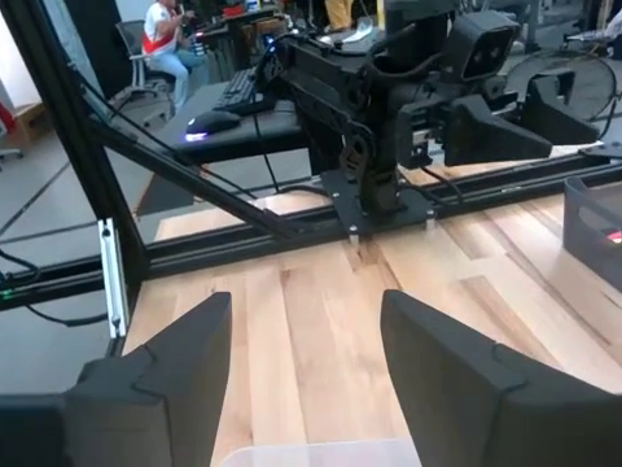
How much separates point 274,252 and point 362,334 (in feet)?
0.650

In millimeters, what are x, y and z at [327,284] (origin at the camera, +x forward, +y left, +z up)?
(524, -19, -63)

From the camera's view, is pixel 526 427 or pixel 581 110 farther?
pixel 581 110

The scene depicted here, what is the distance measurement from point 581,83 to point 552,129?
8.863 feet

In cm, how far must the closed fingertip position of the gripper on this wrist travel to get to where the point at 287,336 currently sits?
36.1

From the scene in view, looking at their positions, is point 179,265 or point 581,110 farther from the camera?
point 581,110

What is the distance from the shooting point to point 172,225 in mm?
708

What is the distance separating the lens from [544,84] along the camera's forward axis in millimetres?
389

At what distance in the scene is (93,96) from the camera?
1.548 feet

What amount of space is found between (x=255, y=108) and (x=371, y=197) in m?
0.500

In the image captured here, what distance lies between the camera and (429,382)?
0.083m

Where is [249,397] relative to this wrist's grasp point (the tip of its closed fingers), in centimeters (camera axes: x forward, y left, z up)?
(28.5, 5.9, -13.7)

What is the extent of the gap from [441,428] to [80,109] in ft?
1.647

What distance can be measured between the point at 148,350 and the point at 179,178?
0.478 m

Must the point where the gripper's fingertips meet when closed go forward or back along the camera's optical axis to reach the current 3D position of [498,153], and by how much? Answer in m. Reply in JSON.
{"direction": "forward", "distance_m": 0.249}

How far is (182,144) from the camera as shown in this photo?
0.893 m

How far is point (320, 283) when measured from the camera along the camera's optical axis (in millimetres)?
528

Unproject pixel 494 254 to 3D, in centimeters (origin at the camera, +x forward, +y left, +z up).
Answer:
(53.0, -22.0, -2.6)

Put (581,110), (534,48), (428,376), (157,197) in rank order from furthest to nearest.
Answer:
(534,48) → (157,197) → (581,110) → (428,376)

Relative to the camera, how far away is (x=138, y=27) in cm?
476.4

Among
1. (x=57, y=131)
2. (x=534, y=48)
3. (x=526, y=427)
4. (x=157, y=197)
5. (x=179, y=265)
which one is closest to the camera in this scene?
(x=526, y=427)

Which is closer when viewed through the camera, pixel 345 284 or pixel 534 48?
pixel 345 284

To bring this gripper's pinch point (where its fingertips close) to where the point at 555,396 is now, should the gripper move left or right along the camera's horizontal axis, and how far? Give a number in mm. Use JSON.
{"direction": "right", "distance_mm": 34}

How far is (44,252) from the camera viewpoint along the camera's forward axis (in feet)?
8.215

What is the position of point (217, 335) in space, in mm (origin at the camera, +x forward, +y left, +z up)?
(81, 19, -20)

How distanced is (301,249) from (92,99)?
0.327 meters

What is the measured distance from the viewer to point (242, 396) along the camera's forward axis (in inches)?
15.64
